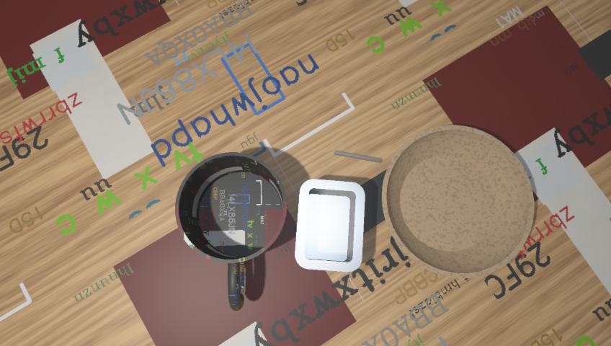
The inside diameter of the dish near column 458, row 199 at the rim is 13.2 centimeters.
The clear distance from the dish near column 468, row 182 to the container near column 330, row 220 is 1.8 centimeters.
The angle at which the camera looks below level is 79°.
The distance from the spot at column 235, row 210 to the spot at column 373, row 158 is 14.3 centimeters.
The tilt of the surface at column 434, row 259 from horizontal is 53°.
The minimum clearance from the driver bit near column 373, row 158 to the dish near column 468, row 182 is 1.7 centimeters.
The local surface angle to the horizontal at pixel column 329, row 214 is 0°.
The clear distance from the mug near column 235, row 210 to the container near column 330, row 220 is 1.0 centimeters.
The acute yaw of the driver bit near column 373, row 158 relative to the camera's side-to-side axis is 10°.
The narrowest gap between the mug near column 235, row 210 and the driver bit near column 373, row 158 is 6.5 centimeters.
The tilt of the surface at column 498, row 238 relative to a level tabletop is 50°.
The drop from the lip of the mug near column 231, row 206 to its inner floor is 6.4 centimeters.
